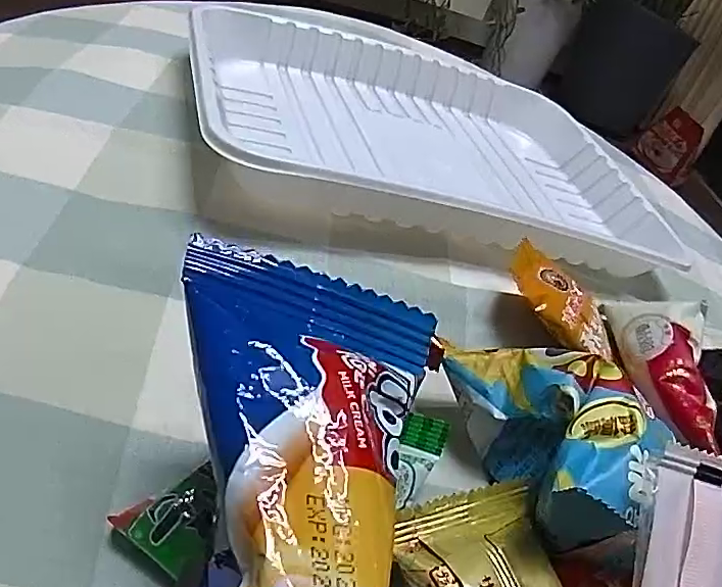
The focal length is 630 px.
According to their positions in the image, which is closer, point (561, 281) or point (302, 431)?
point (302, 431)

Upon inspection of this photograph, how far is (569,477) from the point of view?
151 mm

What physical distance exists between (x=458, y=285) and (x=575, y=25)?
2.200 m

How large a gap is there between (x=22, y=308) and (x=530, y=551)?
6.49 inches

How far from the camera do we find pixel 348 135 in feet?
1.100

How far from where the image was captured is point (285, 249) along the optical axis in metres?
0.238

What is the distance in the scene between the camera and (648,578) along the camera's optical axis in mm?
134

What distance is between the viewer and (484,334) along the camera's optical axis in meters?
0.240

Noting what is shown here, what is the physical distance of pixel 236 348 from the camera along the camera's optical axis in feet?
0.364

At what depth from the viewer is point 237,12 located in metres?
0.356

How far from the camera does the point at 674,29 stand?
195.2 cm

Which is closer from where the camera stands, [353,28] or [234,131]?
[234,131]

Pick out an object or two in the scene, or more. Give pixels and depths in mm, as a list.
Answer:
- long blue-and-yellow cream-snack wrapper [298, 545]: 92 mm
- ribbed white plastic tray [411, 137]: 365 mm

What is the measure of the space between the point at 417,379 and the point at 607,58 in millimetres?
2295

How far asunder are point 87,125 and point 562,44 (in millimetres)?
2206

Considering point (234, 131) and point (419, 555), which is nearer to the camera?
point (419, 555)

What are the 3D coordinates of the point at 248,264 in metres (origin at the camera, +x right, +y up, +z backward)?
(-0.022, 0.006, -0.123)

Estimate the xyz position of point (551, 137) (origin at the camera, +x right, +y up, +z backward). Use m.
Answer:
(0.141, 0.120, -0.446)
